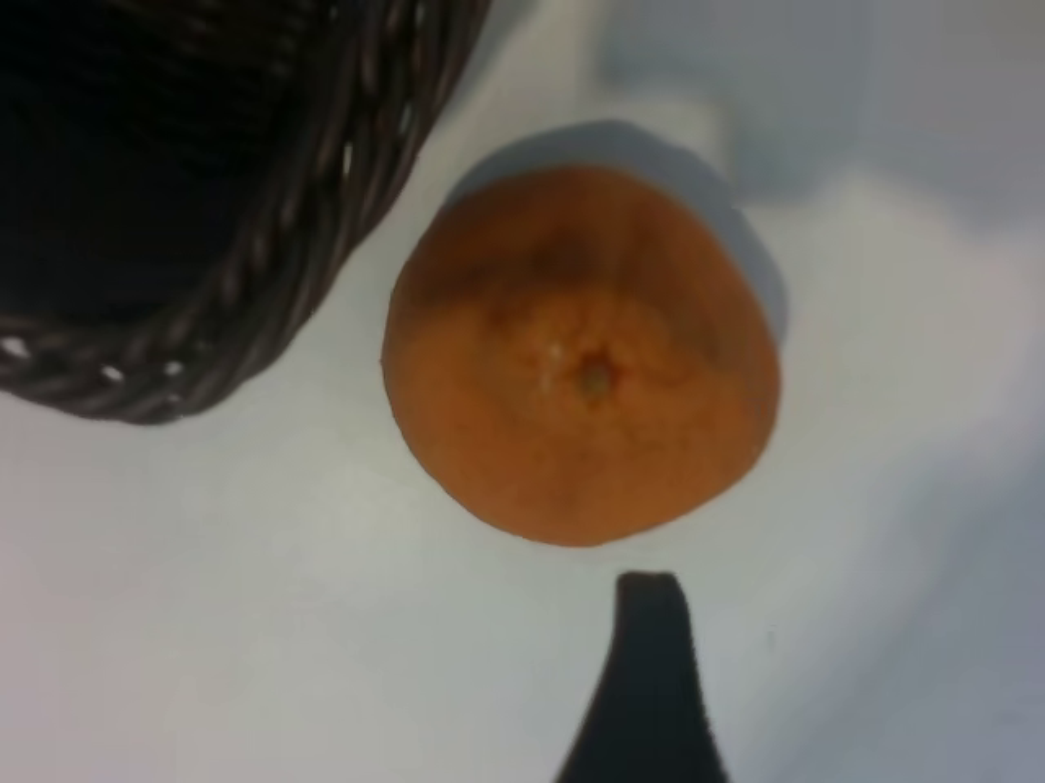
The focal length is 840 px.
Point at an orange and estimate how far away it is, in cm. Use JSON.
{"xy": [582, 374], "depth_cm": 17.5}
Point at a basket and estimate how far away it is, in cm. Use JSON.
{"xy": [204, 150], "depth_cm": 22.2}
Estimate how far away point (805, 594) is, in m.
0.25
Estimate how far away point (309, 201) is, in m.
0.14
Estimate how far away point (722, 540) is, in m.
0.25
